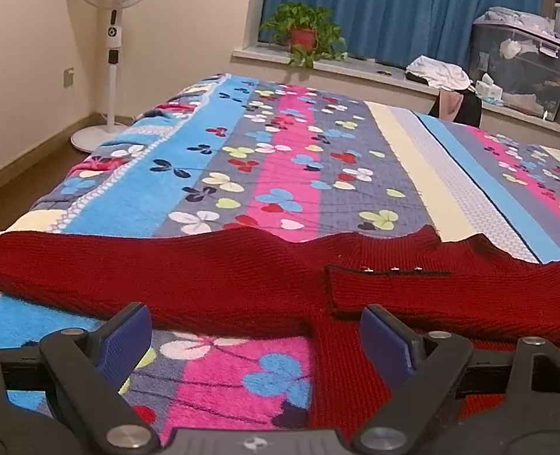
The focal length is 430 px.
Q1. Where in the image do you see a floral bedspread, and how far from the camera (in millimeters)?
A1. (x=213, y=178), 727 mm

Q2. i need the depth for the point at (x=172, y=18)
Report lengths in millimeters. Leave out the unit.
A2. 1890

